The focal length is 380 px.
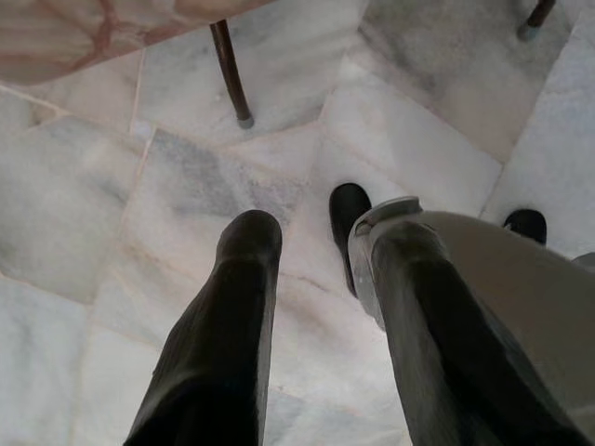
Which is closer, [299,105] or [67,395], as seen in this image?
[299,105]

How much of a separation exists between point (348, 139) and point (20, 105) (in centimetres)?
55.8

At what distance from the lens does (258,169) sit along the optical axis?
62.7 cm

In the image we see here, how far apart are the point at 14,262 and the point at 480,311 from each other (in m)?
0.805

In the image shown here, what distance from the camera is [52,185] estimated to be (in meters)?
0.649

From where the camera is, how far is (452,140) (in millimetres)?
613

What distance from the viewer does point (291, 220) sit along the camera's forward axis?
63.2 cm

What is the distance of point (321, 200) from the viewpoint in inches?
24.71

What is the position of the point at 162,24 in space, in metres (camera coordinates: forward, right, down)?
(0.357, -0.129, -0.191)

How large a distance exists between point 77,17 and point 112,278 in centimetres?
45.9

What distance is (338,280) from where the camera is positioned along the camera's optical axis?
0.637 metres

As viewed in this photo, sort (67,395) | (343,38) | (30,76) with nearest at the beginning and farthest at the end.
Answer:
(30,76), (343,38), (67,395)

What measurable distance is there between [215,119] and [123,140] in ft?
0.529

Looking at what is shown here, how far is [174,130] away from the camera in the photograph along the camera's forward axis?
2.058 ft

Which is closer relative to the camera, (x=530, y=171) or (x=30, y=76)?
(x=30, y=76)

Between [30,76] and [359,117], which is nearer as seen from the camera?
[30,76]

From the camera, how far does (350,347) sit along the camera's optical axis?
2.120 feet

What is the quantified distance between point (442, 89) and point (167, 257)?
1.761 ft

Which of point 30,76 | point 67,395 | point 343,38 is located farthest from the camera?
point 67,395

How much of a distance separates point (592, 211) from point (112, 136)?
80.6 centimetres

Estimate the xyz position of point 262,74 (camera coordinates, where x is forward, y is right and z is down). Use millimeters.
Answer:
(615, -58, -244)

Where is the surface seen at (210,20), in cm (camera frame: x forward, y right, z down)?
(37.5, -8.7, -20.4)

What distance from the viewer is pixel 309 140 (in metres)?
0.621
